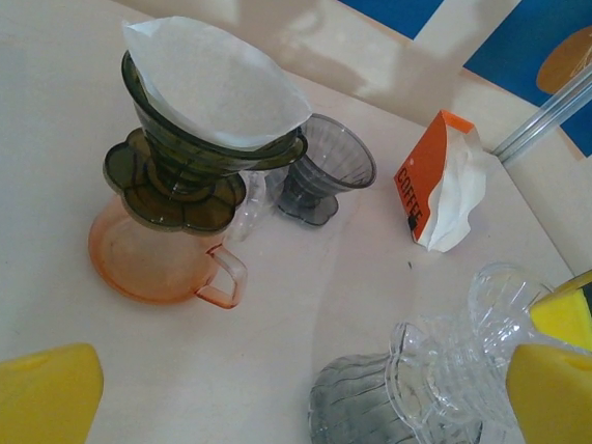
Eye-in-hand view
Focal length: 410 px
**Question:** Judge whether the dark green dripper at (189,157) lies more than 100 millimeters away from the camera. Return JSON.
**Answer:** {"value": true}

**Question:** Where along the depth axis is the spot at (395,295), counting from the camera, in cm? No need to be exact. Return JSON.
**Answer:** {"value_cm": 46}

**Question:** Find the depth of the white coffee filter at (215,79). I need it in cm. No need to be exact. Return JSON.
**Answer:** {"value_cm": 23}

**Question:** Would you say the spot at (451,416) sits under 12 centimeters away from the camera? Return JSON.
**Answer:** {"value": false}

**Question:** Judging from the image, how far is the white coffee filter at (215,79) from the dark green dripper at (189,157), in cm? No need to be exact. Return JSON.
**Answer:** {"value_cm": 5}

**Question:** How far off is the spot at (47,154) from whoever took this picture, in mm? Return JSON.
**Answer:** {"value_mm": 347}

